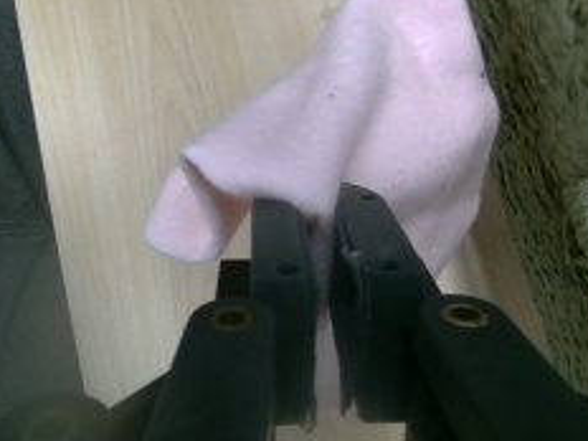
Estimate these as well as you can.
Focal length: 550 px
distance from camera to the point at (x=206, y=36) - 0.250m
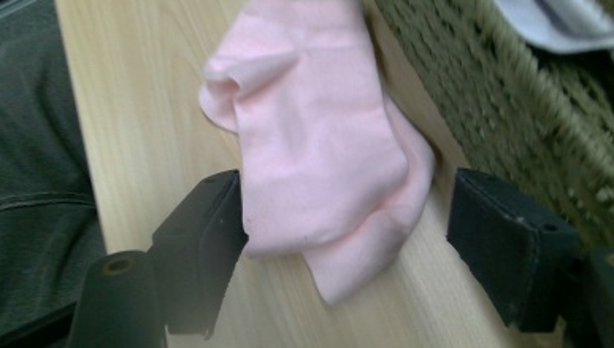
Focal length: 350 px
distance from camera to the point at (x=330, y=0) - 0.197m
